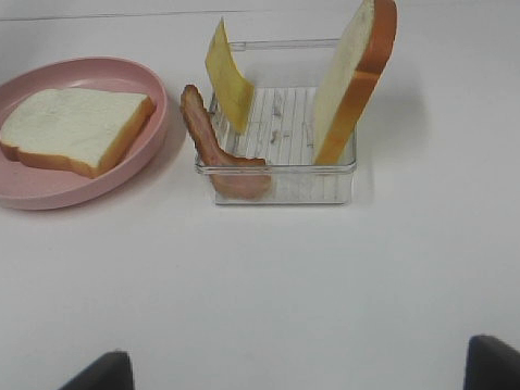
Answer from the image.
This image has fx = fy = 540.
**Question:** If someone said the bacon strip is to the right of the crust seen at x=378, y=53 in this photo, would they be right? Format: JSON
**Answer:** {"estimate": "no"}

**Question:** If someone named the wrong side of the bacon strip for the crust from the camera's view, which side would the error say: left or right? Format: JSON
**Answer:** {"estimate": "left"}

